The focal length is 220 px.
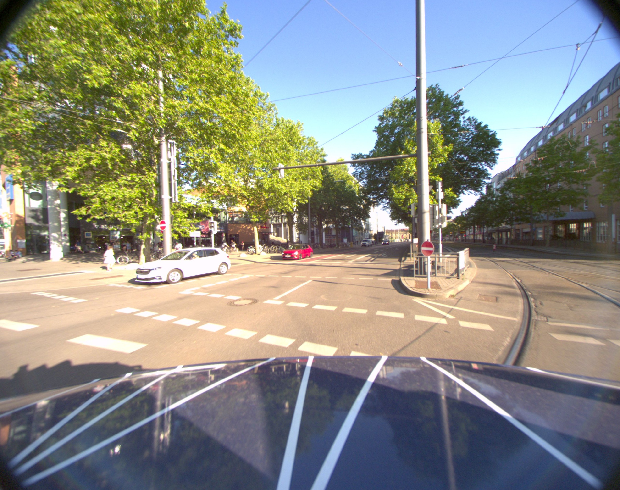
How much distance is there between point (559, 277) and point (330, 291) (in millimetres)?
10402

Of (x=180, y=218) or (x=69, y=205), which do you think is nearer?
(x=180, y=218)

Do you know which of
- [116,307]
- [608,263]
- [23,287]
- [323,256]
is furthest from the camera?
[323,256]

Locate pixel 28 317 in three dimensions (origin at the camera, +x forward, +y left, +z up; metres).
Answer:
(5.43, 7.06, -1.73)

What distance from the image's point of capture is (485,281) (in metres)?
9.01

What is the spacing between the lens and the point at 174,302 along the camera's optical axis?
640 cm

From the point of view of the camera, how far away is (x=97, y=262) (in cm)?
2009

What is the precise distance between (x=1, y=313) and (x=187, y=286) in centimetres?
446

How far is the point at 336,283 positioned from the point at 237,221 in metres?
53.5

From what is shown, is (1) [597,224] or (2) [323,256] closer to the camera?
(2) [323,256]

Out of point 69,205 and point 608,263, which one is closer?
point 608,263

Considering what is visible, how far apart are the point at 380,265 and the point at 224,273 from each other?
32.2ft

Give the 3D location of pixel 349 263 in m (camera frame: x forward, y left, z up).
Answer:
(16.76, -2.97, -1.26)

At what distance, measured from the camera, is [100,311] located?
5.78 meters

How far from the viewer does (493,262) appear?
53.8 ft

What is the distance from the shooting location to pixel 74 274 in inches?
520

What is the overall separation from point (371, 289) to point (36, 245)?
4300 centimetres

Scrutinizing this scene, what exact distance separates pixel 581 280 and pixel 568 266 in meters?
6.22

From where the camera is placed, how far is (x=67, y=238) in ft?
89.9

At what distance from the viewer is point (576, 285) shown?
811cm

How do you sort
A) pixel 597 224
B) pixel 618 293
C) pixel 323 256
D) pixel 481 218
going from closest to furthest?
pixel 618 293, pixel 323 256, pixel 597 224, pixel 481 218

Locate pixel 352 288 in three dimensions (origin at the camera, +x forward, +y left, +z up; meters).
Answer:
(7.89, -1.49, -1.50)

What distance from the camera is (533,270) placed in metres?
12.1
